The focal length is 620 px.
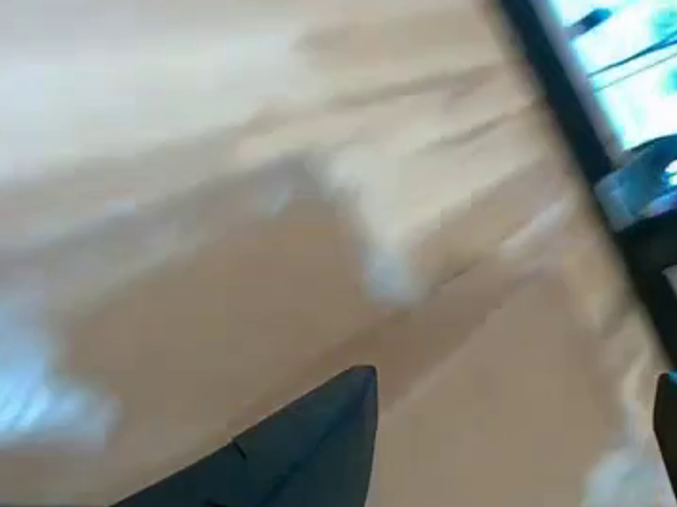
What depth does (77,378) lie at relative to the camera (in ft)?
0.775

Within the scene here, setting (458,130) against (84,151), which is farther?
(458,130)

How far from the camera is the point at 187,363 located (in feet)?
0.862

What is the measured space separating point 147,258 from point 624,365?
41.2 centimetres

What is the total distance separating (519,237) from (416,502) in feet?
1.054

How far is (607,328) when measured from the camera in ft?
1.657

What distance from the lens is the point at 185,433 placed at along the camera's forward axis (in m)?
0.250

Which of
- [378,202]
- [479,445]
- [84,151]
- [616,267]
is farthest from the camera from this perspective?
[616,267]

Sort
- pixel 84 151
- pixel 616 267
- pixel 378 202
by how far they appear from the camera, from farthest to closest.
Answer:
pixel 616 267 > pixel 378 202 > pixel 84 151

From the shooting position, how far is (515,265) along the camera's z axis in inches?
17.68

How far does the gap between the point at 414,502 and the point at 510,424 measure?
58mm

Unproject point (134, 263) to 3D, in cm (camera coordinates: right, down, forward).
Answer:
(-8.1, 0.5, 26.8)

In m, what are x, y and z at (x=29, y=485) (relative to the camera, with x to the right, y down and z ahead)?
(-0.099, 0.076, 0.215)

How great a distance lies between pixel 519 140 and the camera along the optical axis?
517 millimetres

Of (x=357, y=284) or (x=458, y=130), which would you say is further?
(x=458, y=130)

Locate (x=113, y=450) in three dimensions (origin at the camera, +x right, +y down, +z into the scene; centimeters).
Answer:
(-7.9, 7.1, 23.2)

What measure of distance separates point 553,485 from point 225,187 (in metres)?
0.201

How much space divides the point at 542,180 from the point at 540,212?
0.037m

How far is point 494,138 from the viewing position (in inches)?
19.38

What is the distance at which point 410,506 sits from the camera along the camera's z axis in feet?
0.591

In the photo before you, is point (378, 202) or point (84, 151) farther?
point (378, 202)

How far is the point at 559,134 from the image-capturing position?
56.9 cm

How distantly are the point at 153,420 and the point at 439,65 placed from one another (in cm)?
33.9
